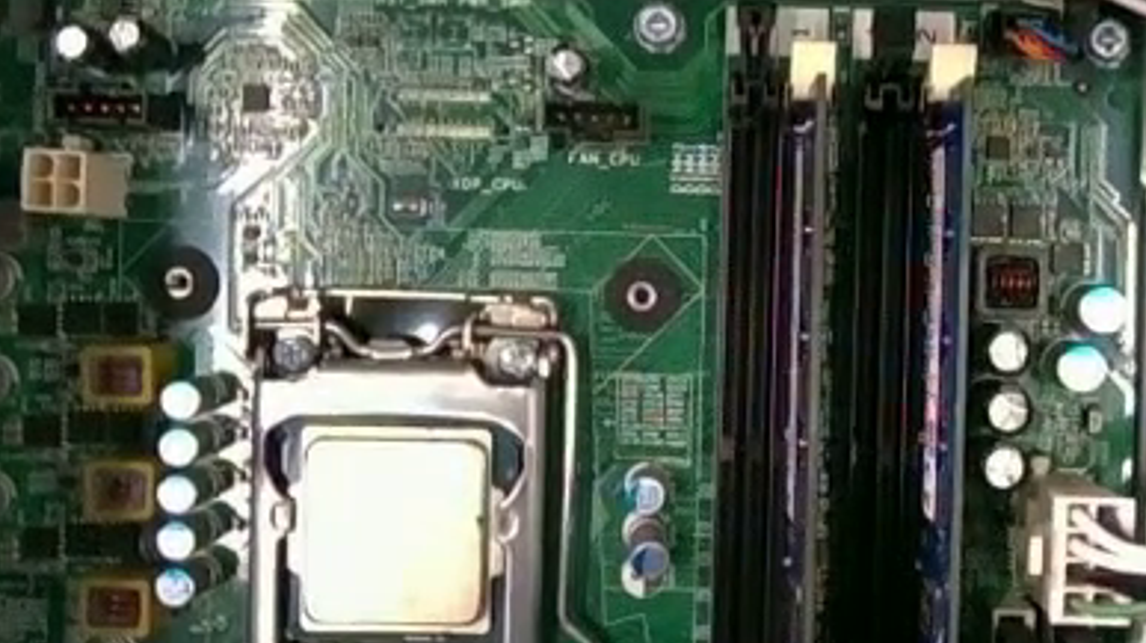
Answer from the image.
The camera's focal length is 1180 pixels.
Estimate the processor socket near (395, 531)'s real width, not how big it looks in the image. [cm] ~3.0 cm
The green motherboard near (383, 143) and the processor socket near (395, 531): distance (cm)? ~6.2 cm
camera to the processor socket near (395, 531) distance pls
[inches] ~7.3 in
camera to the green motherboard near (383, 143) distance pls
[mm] ~190 mm
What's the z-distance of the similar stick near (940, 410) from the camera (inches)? ~6.8 in
